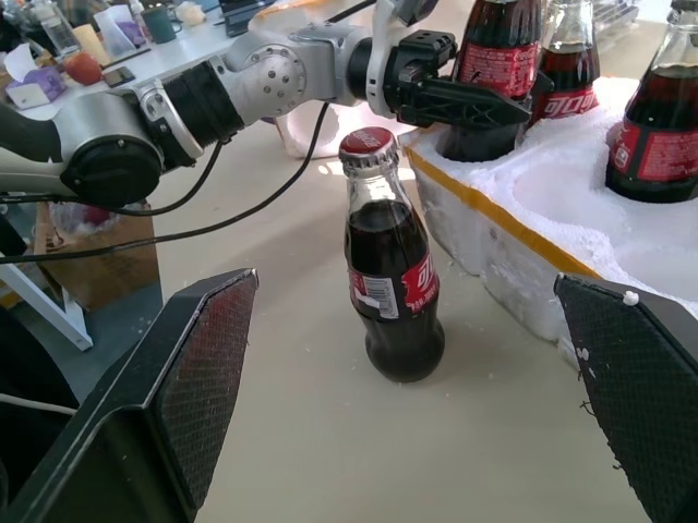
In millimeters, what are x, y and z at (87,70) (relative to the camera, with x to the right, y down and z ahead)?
(-719, -534, 1189)

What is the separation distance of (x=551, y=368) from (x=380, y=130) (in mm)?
199

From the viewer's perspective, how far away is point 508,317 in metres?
0.326

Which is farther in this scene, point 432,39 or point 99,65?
point 99,65

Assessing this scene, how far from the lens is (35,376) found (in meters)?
0.795

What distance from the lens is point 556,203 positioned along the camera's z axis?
294mm

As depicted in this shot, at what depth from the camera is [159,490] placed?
62mm

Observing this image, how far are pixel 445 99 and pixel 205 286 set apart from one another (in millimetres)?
250

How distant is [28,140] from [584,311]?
1.100ft

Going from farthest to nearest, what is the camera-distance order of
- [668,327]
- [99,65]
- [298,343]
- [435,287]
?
[99,65] → [298,343] → [435,287] → [668,327]

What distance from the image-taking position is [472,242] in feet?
1.055

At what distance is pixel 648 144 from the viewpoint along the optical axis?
26.2 cm

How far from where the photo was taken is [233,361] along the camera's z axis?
8.4cm

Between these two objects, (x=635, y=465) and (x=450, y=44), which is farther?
(x=450, y=44)

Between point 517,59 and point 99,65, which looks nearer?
point 517,59

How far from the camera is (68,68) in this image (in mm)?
1190

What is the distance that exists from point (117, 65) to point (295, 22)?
1.144 m

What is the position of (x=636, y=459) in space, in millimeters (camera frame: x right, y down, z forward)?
(48, 33, 71)

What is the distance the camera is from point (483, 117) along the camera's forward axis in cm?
28.6

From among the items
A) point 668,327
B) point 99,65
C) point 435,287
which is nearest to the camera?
point 668,327

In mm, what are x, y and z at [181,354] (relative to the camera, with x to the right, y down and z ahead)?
(-24, 14, 64)

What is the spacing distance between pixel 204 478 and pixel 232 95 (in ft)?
0.994

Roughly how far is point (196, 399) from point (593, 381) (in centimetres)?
7.4
